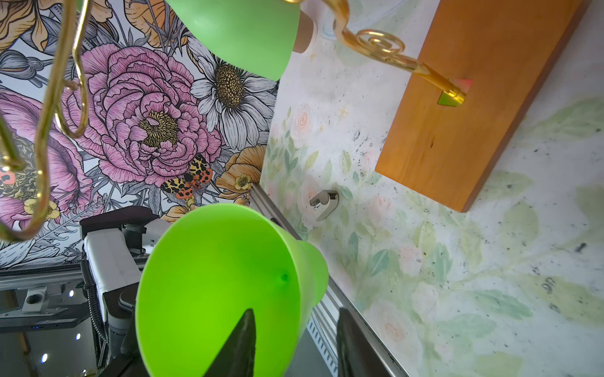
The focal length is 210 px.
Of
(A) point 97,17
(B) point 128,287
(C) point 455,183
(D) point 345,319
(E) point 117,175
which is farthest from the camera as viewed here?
(E) point 117,175

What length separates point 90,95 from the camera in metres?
0.496

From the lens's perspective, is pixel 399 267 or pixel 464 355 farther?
pixel 399 267

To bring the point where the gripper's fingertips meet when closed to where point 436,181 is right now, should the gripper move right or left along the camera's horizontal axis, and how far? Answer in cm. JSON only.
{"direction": "right", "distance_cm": 16.0}

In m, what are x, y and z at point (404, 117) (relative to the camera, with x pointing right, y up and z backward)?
(0.140, 0.098, -0.272)

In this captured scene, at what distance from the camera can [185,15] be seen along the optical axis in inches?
7.20

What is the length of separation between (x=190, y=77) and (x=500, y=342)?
748 millimetres

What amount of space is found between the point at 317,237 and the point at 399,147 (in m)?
0.242

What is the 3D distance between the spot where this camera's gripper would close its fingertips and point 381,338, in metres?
0.295

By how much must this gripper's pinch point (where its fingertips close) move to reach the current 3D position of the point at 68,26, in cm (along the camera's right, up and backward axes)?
(-9.3, 11.8, 0.6)

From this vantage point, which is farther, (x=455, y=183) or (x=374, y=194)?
(x=374, y=194)

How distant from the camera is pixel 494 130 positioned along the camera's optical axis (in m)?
0.198

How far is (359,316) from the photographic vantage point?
0.352 m

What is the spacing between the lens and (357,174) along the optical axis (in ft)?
1.191

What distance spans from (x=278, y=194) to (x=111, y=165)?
45.7cm

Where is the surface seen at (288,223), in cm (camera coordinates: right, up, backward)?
(-2.1, -6.0, -55.8)

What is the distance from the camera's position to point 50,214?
0.554 m

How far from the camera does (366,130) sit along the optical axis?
0.350 metres

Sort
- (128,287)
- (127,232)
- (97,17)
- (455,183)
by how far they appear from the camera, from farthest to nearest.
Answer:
(97,17) > (127,232) > (128,287) > (455,183)

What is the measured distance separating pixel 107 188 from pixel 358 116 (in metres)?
0.679

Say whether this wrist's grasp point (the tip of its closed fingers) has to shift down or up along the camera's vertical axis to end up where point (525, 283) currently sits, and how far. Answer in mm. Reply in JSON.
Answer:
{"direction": "down", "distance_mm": 21}

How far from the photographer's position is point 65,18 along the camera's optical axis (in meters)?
0.087

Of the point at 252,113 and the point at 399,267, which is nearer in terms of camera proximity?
the point at 399,267

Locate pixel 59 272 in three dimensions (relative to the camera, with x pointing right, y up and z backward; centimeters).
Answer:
(-67.5, -19.2, -60.0)

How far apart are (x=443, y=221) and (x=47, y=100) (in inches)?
13.01

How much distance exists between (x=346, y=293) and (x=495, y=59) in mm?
346

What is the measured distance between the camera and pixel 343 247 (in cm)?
38.7
